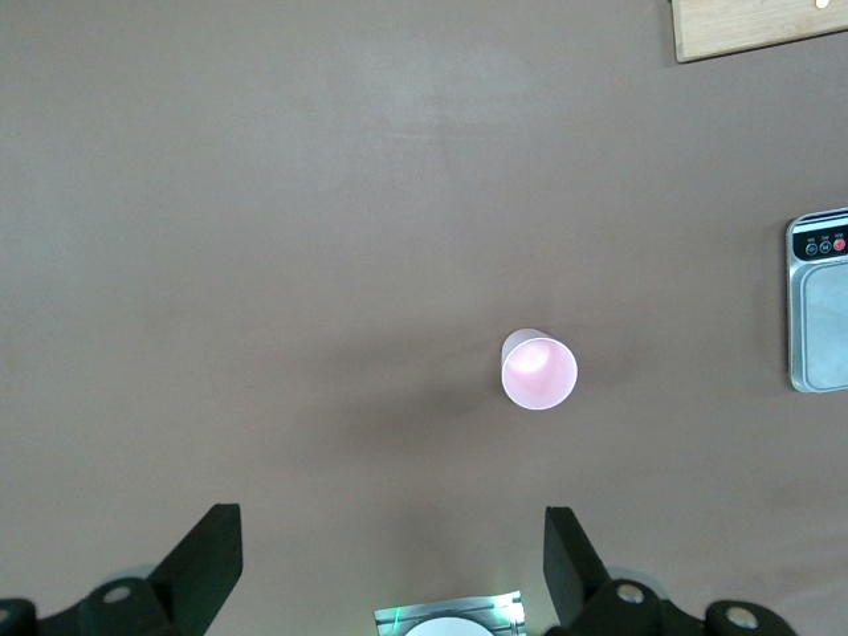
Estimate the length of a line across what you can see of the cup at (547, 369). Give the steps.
True size: about 8.3 cm
Edges: (502, 369), (577, 369)
Size in pixels = 577 - 502 = 75 px
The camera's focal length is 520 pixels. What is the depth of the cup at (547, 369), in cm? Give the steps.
Depth = focal length * true size / size in pixels = 520 * 8.3 / 75 = 57.5 cm
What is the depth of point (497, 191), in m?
0.56
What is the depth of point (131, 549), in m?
0.66
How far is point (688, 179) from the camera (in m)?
0.55
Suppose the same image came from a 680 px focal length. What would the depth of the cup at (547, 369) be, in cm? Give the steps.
Depth = focal length * true size / size in pixels = 680 * 8.3 / 75 = 75.3 cm
